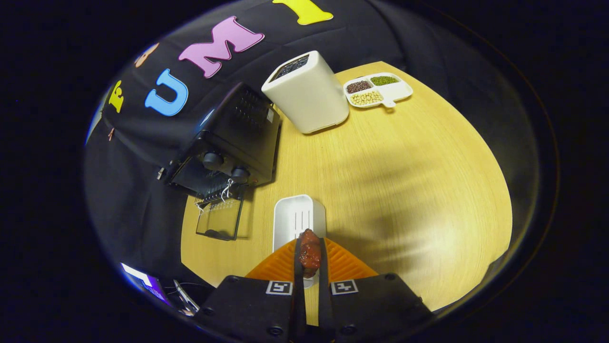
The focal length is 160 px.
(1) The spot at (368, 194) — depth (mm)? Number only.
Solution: 211
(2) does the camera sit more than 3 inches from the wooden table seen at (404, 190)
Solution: Yes
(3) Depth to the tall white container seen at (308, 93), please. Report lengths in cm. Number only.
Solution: 22.6
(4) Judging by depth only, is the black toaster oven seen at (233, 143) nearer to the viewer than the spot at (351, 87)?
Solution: Yes
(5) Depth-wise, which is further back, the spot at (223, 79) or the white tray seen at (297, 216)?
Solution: spot at (223, 79)
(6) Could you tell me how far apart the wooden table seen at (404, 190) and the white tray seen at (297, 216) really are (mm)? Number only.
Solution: 167
